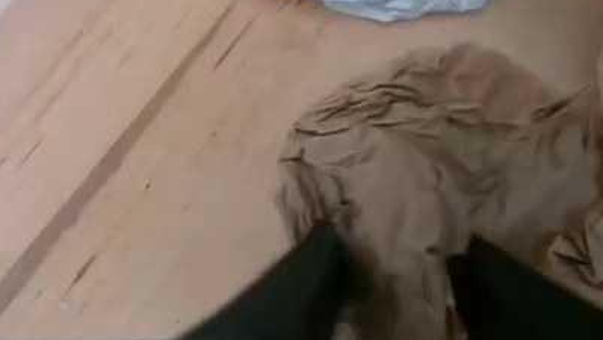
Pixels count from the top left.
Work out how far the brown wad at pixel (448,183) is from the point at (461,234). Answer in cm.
Roughly 1.0 centimeters.
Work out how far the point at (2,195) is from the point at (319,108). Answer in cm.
Roughly 7.7 centimeters.
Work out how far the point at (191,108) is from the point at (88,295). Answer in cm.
Roughly 4.8 centimeters.
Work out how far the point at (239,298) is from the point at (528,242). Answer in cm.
Roughly 5.6 centimeters.
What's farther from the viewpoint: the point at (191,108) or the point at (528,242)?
The point at (191,108).
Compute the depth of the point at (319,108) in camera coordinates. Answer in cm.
Roughly 10.6 centimeters.
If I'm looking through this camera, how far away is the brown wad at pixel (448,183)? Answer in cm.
Roughly 9.4 centimeters.
